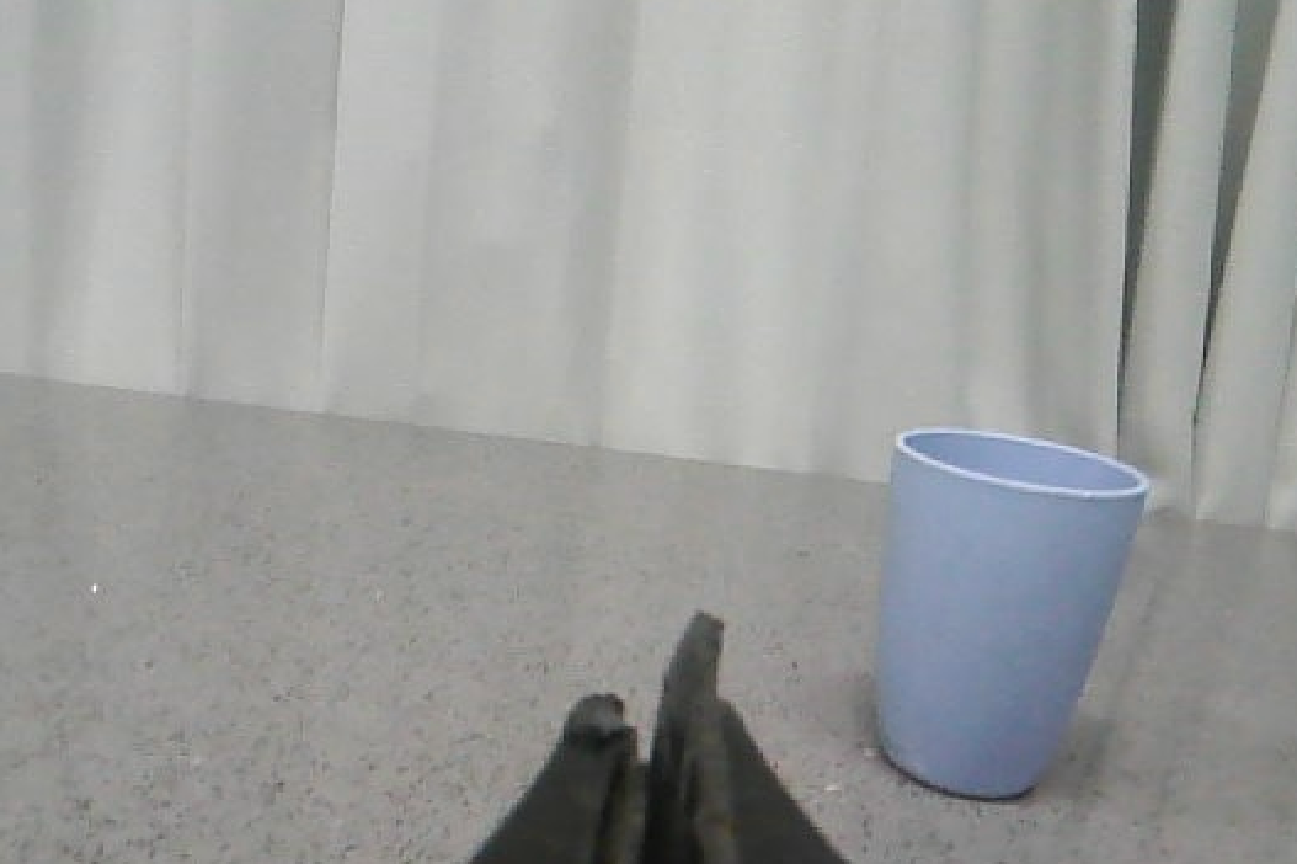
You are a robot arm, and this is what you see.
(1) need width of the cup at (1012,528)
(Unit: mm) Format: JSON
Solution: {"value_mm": 68}
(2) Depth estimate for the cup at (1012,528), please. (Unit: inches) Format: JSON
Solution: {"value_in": 13.8}
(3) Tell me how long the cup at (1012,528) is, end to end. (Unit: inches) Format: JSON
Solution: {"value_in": 4.8}
